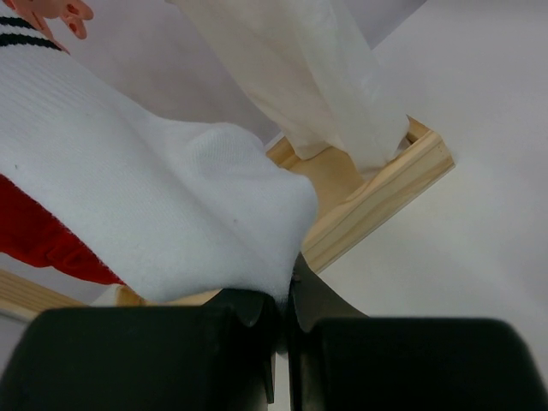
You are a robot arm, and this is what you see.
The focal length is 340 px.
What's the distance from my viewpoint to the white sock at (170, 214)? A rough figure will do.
9 cm
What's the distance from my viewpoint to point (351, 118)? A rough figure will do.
31 cm
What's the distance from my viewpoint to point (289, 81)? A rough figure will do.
41 cm
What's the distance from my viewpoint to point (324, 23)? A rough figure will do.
25 cm
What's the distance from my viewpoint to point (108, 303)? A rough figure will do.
76 cm
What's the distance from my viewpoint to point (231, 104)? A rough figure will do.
67 cm
